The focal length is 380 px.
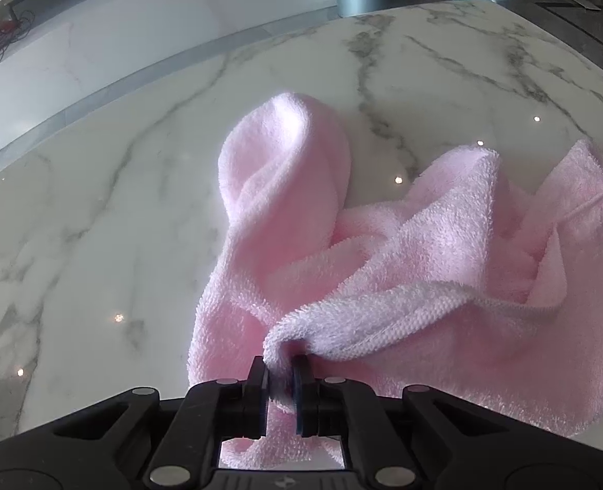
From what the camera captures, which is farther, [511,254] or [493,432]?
[511,254]

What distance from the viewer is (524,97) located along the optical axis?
327 millimetres

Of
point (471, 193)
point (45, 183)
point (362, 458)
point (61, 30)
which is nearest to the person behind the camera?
point (362, 458)

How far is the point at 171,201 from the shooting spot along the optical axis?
0.894 feet

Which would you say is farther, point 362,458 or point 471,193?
point 471,193

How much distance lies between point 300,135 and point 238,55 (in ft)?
0.77

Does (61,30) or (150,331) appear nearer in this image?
(150,331)

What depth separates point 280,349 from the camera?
130 mm

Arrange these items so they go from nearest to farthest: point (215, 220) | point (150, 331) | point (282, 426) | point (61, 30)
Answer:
point (282, 426) → point (150, 331) → point (215, 220) → point (61, 30)

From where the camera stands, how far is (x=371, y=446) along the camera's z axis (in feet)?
0.22

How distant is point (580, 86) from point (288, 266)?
1.434 ft

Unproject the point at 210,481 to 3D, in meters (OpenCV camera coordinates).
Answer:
(-0.015, 0.040, 0.056)

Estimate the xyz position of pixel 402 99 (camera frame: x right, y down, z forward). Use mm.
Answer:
(92, -132, 323)

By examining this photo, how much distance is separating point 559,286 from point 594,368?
0.170 feet

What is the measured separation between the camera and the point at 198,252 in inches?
9.62

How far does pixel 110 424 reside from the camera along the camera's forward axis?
7.5 centimetres

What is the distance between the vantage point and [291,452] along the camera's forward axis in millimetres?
152

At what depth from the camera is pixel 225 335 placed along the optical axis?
0.16 m

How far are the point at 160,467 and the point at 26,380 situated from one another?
0.718 ft

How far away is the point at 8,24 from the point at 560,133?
1.68 meters

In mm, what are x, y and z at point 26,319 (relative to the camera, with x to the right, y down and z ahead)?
(-201, 51, 225)

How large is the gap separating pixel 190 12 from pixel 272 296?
4.430 feet

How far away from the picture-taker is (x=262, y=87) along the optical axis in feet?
1.14
